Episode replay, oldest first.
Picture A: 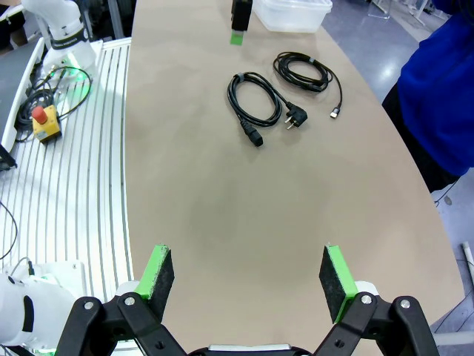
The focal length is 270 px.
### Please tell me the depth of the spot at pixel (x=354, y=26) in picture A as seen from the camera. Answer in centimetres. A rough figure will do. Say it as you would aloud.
Two hundred fifty-nine centimetres

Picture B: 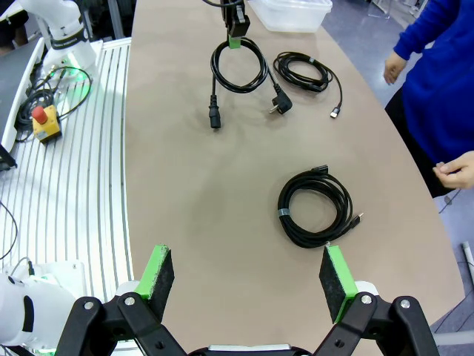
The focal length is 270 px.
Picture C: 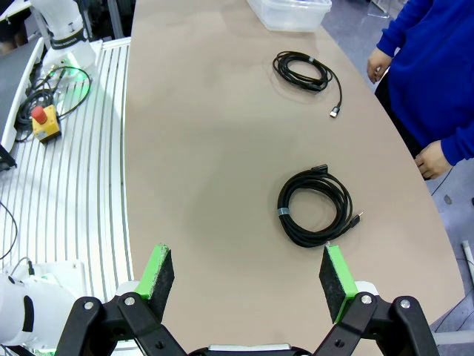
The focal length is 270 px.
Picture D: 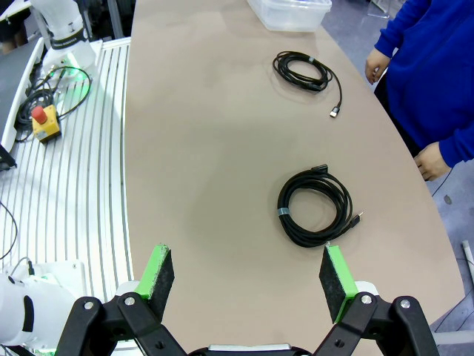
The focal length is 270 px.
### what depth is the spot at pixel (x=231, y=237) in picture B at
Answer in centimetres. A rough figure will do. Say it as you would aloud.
Forty centimetres

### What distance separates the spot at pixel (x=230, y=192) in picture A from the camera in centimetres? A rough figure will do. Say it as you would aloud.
Forty-four centimetres

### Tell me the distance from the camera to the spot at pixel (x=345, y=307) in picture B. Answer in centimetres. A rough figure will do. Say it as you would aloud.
Ten centimetres

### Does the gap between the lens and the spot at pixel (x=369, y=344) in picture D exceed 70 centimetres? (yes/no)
No

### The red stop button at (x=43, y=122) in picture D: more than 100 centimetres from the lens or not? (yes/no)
No

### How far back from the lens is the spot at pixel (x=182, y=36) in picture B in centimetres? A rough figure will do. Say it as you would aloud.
Sixty-four centimetres

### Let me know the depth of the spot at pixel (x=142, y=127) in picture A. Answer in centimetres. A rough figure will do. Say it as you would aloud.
Forty-nine centimetres

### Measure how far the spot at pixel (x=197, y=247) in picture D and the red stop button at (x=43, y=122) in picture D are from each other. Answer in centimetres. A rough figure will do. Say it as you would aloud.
Fifty-six centimetres

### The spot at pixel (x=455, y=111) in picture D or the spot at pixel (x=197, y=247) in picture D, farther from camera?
The spot at pixel (x=455, y=111) in picture D

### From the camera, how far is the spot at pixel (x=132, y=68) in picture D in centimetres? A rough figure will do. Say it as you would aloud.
Fifty-seven centimetres

